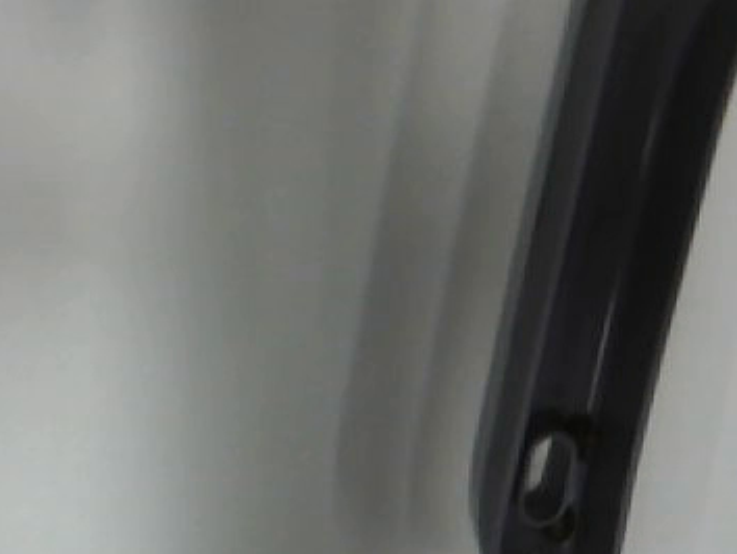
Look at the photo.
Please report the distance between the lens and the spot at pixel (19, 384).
23.0 centimeters.

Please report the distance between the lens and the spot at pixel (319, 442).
24.6 centimeters.

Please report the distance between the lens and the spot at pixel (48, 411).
23.3 centimeters.

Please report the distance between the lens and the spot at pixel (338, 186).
23.1 centimeters.

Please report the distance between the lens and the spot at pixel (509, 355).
24.2 centimeters.

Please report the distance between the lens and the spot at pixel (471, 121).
23.3 centimeters.

